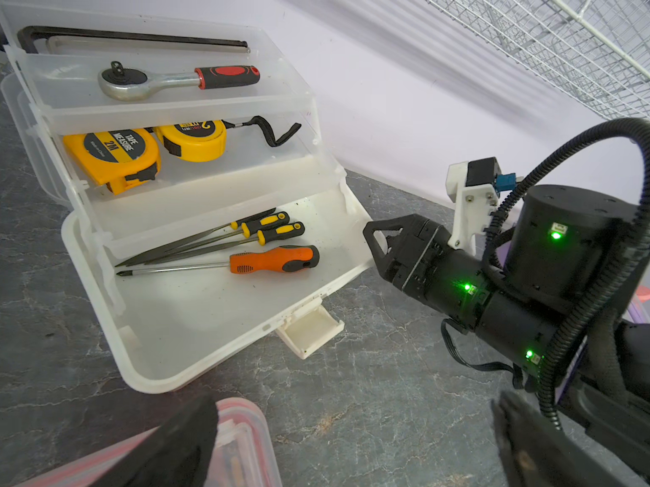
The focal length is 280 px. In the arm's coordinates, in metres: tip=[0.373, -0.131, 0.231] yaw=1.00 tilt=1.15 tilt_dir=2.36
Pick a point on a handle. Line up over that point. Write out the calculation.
Handle: at (284, 259)
Going straight down, the gripper lands at: (245, 448)
Offset right in the picture ≈ 0.004 m
Offset up in the picture ≈ 0.170 m
Picture right, in the arm's axes = (cos(yaw), sin(yaw)) = (cos(1.00), sin(1.00)) = (0.540, 0.841)
Picture up, in the arm's axes = (-sin(yaw), cos(yaw)) = (-0.841, 0.540)
Move = offset right · picture right + offset up · picture up = 0.004 · (0.540, 0.841) + 0.170 · (-0.841, 0.540) = (-0.141, 0.095) m
Goal = tip + move = (0.373, -0.131) + (-0.141, 0.095) = (0.232, -0.036) m
Length of the move = √((-0.141)² + 0.095²) = 0.170 m
Lined up already (within 0.02 m)? 0.170 ≥ 0.02, so no
